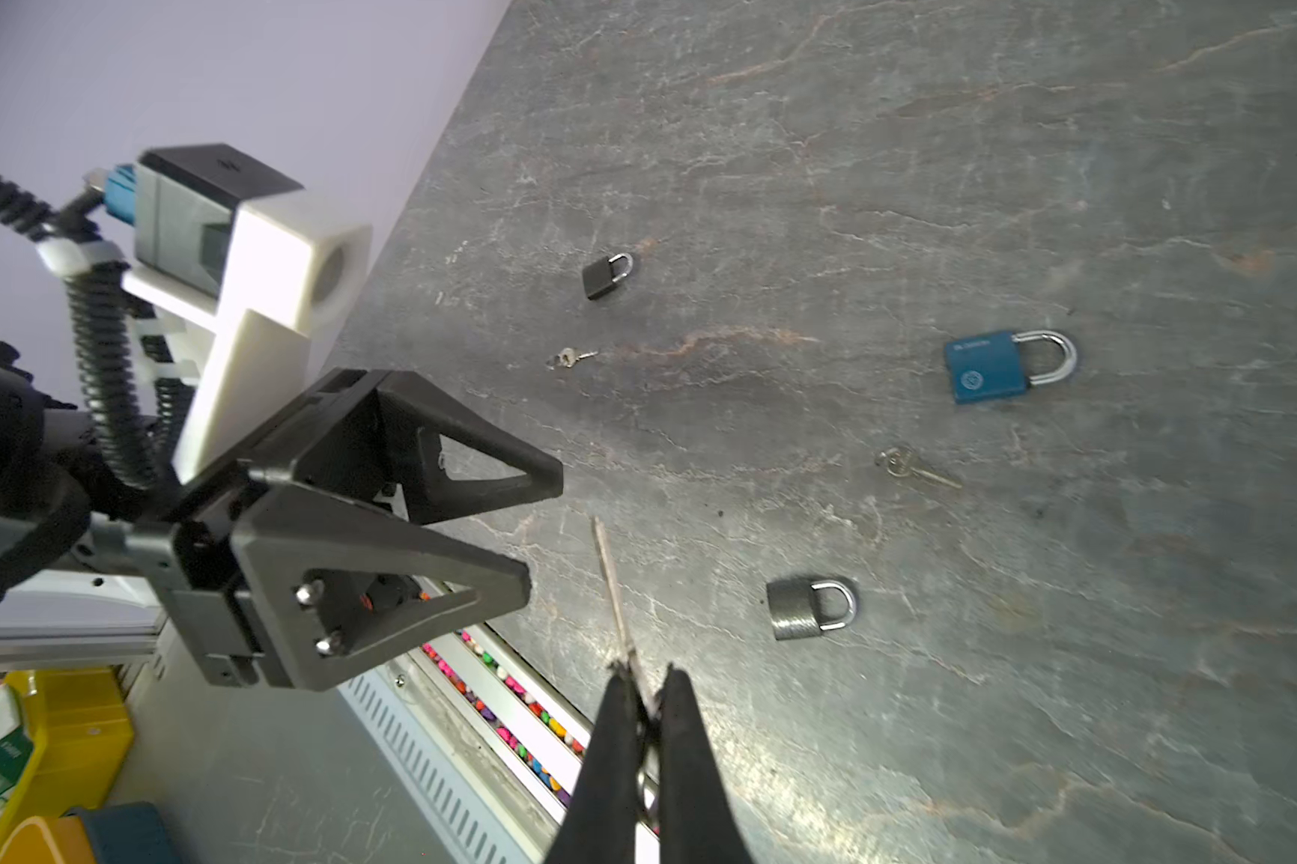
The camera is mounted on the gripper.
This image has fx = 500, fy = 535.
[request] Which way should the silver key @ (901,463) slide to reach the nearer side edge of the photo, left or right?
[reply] right
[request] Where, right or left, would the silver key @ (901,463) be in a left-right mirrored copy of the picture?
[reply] left
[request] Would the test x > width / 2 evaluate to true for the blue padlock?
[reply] yes
